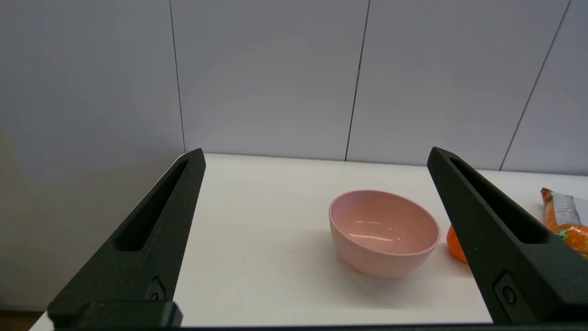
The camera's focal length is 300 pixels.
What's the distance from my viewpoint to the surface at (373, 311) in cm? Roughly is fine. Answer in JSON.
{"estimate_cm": 36}
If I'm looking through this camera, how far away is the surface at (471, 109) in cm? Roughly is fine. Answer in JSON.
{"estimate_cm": 68}
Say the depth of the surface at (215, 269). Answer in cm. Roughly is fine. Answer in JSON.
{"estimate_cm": 40}
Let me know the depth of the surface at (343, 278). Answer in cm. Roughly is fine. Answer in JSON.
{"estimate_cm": 40}
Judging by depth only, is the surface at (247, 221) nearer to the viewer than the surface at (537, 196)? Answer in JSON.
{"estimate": true}
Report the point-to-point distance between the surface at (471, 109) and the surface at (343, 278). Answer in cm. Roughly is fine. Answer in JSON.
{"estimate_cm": 53}
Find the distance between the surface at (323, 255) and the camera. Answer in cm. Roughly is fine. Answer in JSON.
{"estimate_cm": 44}
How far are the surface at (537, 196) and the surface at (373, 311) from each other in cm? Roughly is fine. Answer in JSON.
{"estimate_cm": 54}
